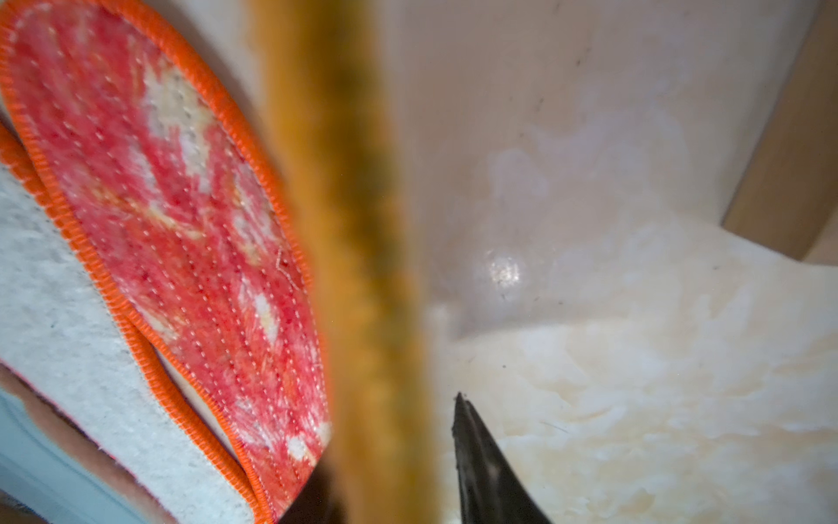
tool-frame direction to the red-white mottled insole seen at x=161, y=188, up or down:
Up
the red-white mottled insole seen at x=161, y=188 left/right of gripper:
Left
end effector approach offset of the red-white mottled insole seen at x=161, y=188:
1.0 in
